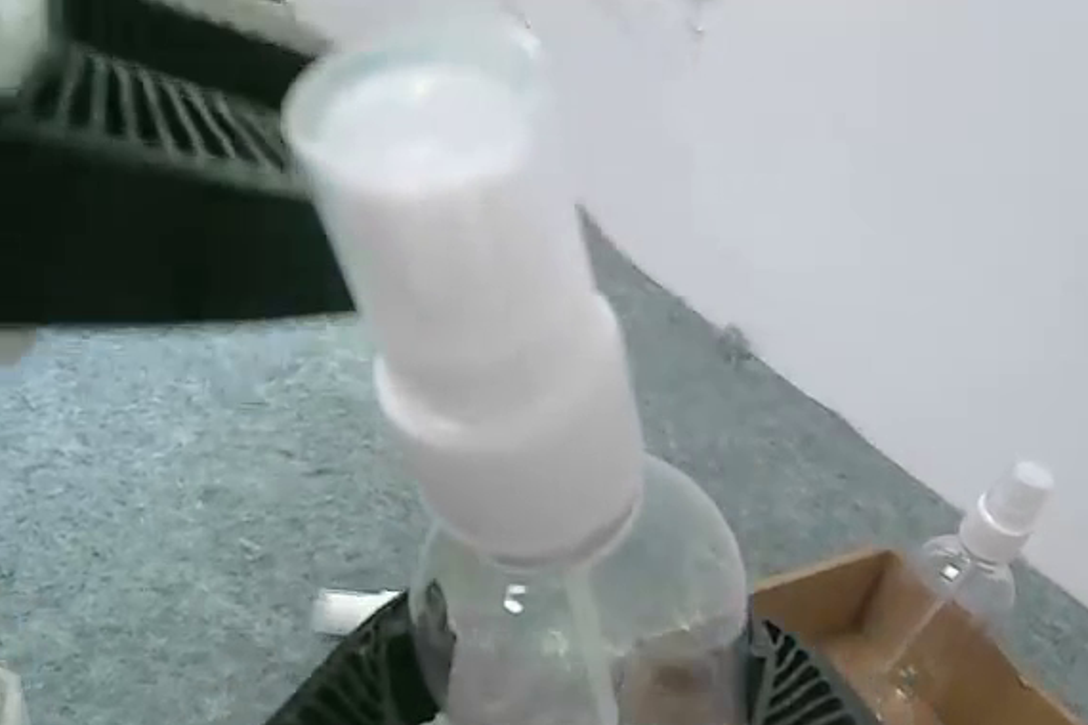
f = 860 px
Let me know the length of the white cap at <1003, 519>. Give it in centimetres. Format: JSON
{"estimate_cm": 4.2}
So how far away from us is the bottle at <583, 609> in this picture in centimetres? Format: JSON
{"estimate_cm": 10.5}
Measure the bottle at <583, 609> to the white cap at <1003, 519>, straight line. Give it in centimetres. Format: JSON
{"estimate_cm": 25.6}
